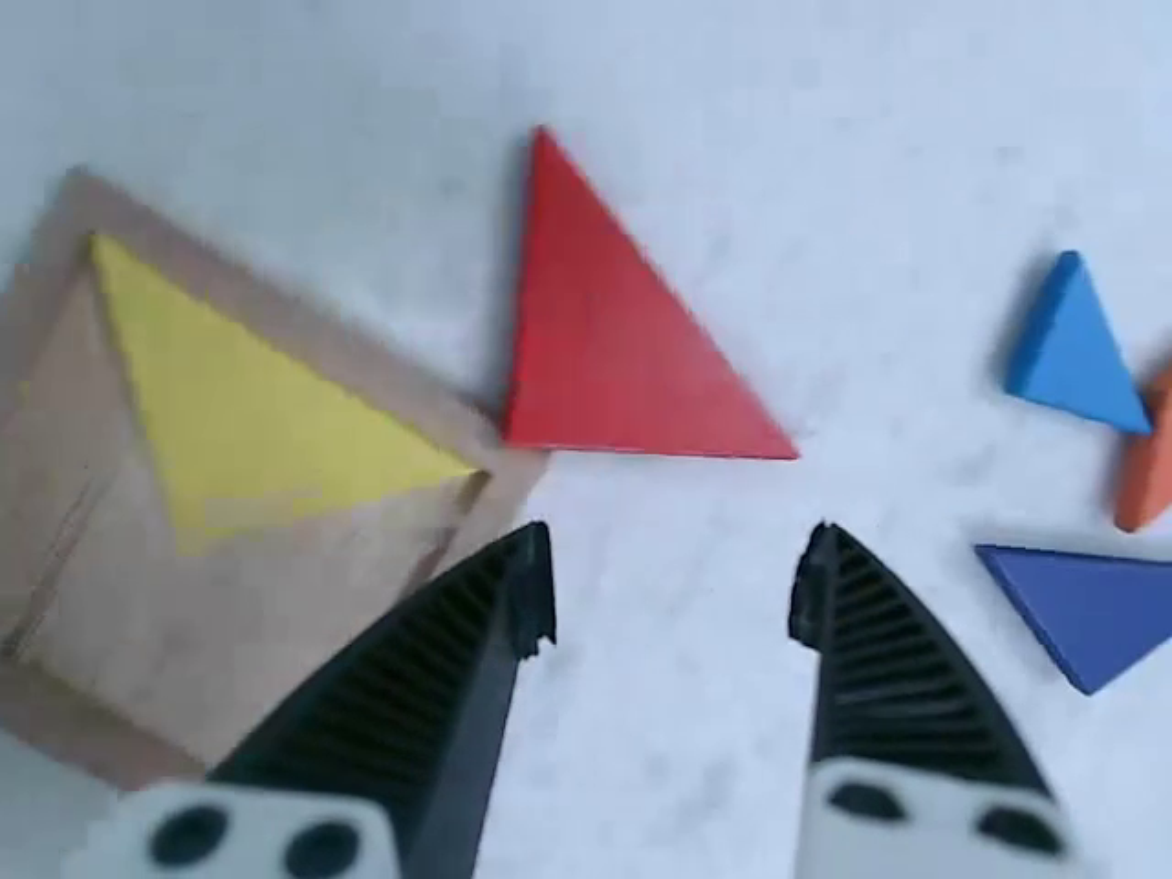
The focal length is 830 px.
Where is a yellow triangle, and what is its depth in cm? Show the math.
Location: (262, 444)
Endpoints: (174, 526), (283, 354)
Apparent size = √((283 - 174)² + (526 - 354)²) = 204 px
True size ≈ 5.2 cm
Distance = focal length × true size / apparent size = 830 × 5.2 / 204 = 21.2 cm
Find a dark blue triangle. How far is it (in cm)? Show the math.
Location: (1096, 612)
Endpoints: (1065, 674), (1077, 554)
Apparent size = √((1077 - 1065)² + (674 - 554)²) = 121 px
True size ≈ 3.3 cm
Distance = focal length × true size / apparent size = 830 × 3.3 / 121 = 22.6 cm
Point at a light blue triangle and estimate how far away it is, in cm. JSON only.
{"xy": [1068, 367], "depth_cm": 21.2}
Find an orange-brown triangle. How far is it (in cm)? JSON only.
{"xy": [1145, 480], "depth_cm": 21.7}
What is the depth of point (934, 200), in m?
0.210
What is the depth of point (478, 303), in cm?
20.7
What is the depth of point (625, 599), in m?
0.220
